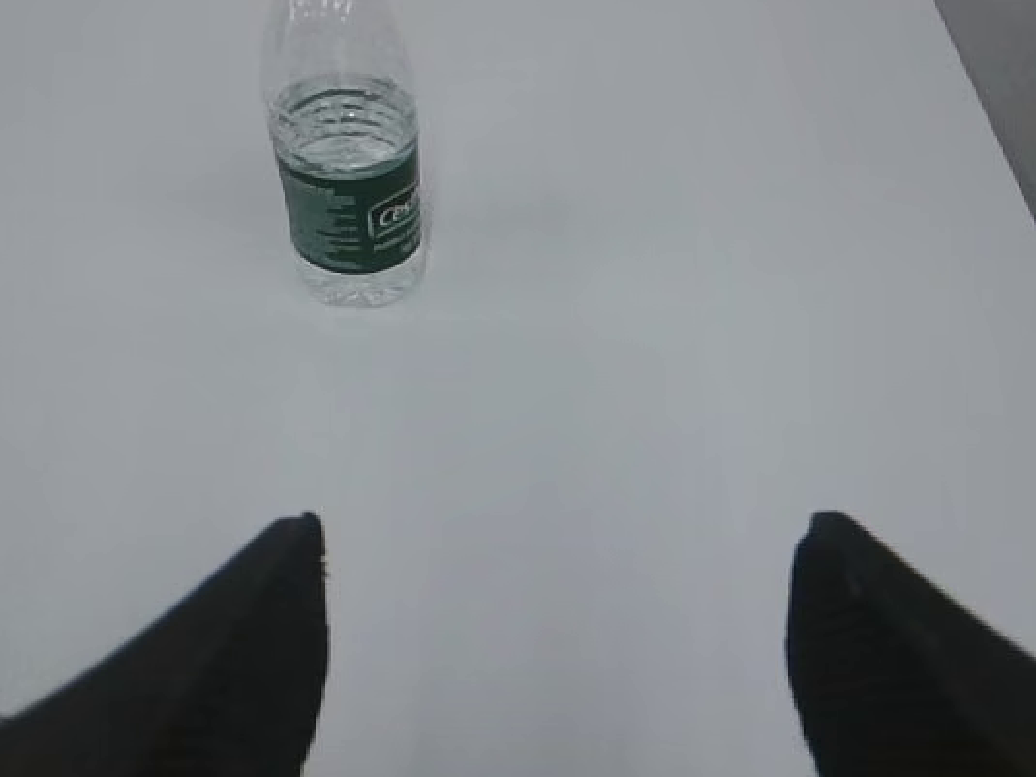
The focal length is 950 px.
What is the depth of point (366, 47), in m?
0.351
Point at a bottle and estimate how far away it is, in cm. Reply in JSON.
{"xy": [335, 72], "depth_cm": 35.1}
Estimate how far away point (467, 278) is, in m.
0.453
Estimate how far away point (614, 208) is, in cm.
48.9
